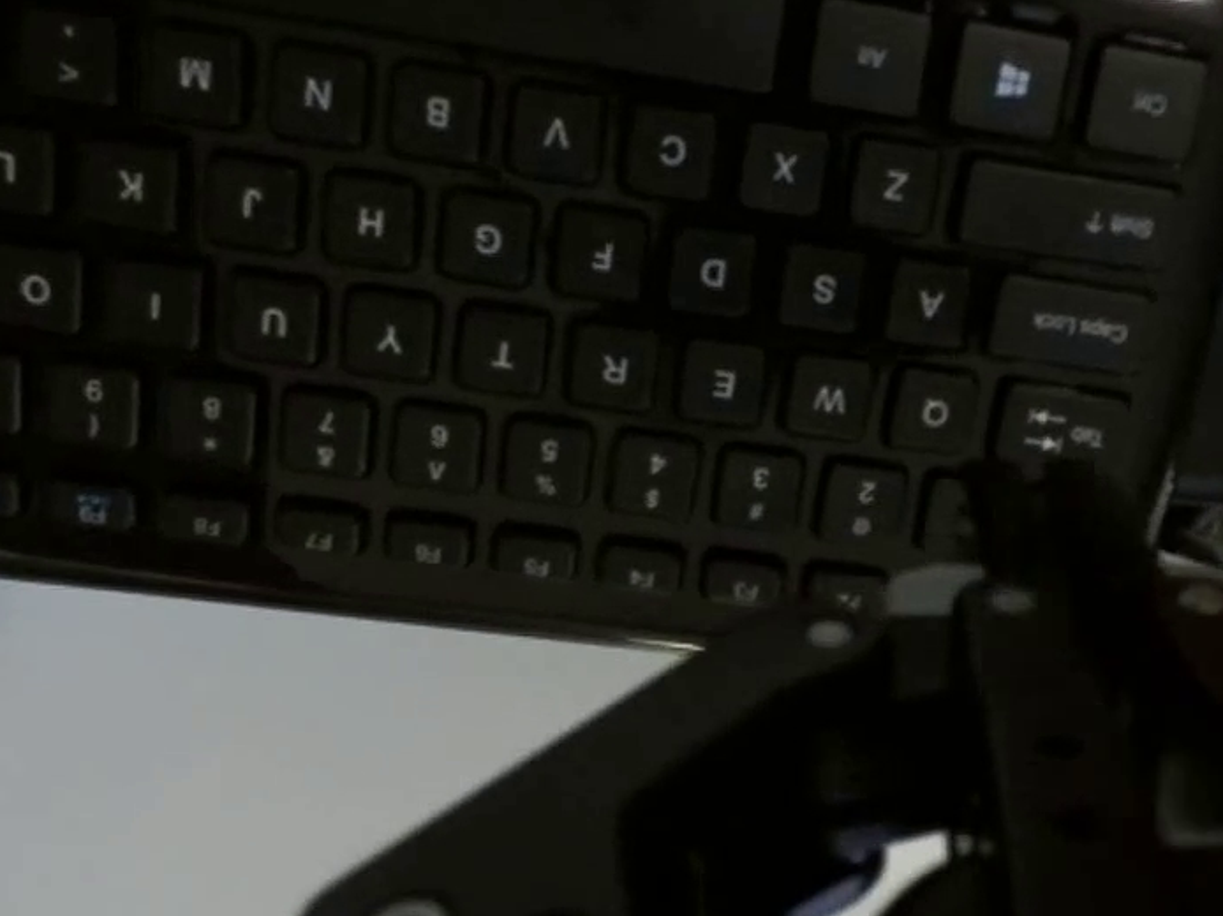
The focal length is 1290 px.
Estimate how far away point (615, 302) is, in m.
0.221
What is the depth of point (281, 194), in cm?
21.0
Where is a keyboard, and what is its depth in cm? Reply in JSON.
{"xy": [448, 284], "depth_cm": 21.9}
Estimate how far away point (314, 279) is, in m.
0.216
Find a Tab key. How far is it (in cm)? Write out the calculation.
Position in the image: (1063, 430)
Opposite edges: (1001, 421), (1132, 437)
Apparent span = sqrt((1132 - 1001)^2 + (437 - 421)^2) = 132 px
Physical span ≈ 2.4 cm
Depth = focal length * physical span / apparent span = 1290 * 2.4 / 132 = 23.5 cm
